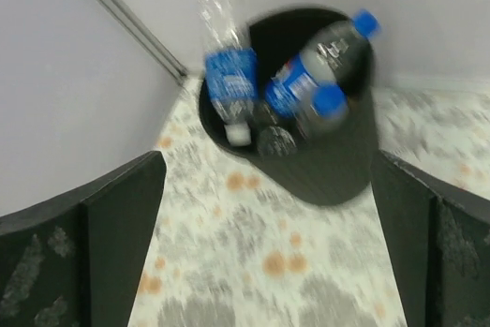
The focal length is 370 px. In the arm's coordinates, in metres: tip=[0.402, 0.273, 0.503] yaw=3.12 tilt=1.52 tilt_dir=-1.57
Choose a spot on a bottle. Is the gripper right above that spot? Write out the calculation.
Bottle: at (328, 58)
Spot straight below the gripper: (403, 320)
Gap right in the image ≈ -0.003 m
Gap up in the image ≈ 0.247 m
Image right, in the arm's axes = (cos(yaw), sin(yaw)) = (cos(3.12), sin(3.12)) = (-1.000, 0.022)
Image up, in the arm's axes = (-sin(yaw), cos(yaw)) = (-0.022, -1.000)
Move = gap right × image right + gap up × image up = -0.003 × (-1.000, 0.022) + 0.247 × (-0.022, -1.000) = (-0.002, -0.247) m
Target = tip + move = (0.402, 0.273) + (-0.002, -0.247) = (0.400, 0.026) m
Distance to move = √((-0.002)² + (-0.247)²) = 0.247 m
Lined up (within 0.02 m)? 0.247 ≥ 0.02, so no
